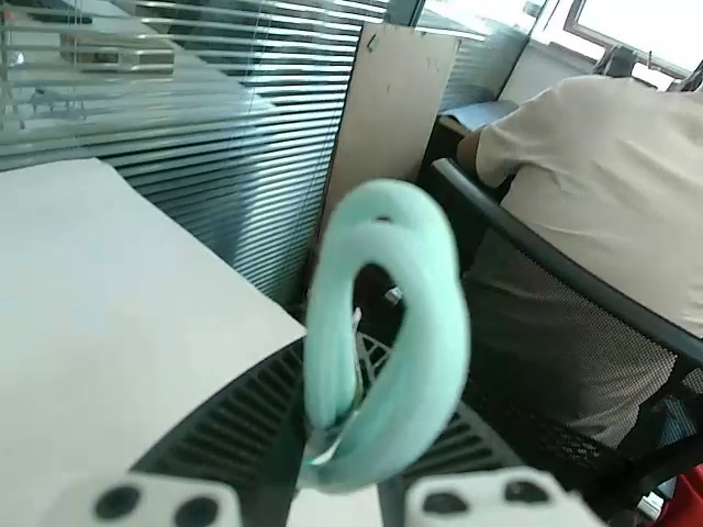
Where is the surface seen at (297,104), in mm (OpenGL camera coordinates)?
(-136, 333, -1036)

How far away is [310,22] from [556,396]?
0.799 m

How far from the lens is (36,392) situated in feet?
1.382

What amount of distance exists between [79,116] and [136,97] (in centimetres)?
9.0

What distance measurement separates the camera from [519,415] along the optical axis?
2.638 ft

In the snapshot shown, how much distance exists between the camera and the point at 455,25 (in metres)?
1.345

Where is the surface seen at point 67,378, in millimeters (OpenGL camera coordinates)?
(-262, -102, -441)

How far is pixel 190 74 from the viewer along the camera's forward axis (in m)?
0.806

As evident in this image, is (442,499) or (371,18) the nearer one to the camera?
(442,499)

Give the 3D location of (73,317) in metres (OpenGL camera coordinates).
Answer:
(-0.286, -0.053, -0.492)

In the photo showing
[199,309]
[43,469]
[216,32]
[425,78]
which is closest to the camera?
[43,469]

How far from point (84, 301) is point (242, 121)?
535 millimetres

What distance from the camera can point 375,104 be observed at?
3.645 ft

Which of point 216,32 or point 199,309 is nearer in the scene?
point 199,309

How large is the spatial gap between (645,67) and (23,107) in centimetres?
187.8

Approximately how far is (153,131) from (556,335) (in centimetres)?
70.9

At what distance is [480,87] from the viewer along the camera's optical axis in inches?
66.04

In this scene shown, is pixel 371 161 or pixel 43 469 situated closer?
pixel 43 469

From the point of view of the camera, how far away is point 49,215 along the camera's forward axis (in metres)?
0.592

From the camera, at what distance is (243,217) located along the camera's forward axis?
109.5 cm

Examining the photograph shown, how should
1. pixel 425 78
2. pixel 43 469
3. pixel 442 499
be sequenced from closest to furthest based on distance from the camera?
pixel 442 499, pixel 43 469, pixel 425 78

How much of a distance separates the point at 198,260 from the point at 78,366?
7.80 inches

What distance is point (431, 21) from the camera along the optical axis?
1252 mm
